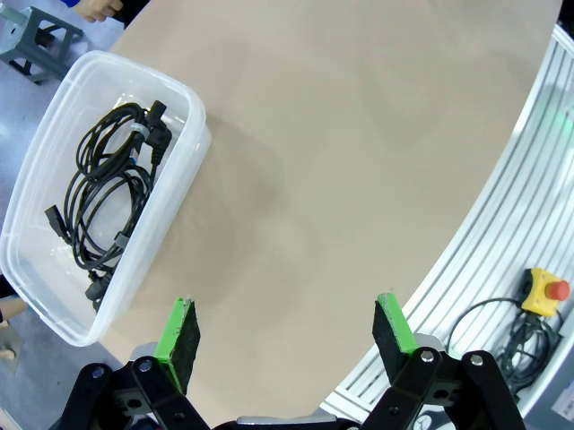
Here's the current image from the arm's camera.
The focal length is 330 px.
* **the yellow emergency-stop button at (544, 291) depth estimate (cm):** 45.3
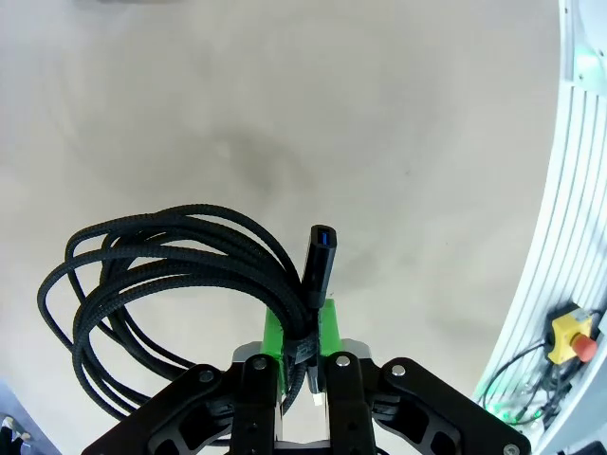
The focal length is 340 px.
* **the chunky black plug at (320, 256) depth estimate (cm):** 12.5
